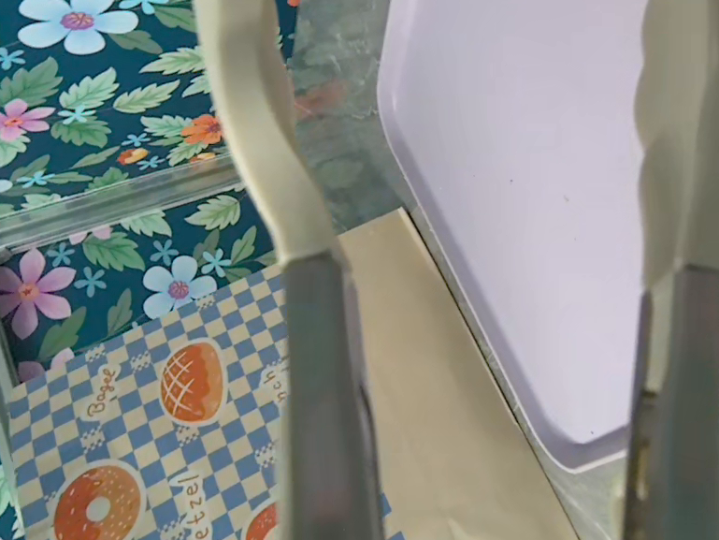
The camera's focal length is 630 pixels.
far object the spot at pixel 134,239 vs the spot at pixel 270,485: the spot at pixel 134,239
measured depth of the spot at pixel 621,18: 0.210 m
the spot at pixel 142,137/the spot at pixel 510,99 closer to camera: the spot at pixel 510,99
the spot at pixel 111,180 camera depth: 0.903 m
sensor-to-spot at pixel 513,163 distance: 0.318 m
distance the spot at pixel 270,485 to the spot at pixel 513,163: 0.235 m
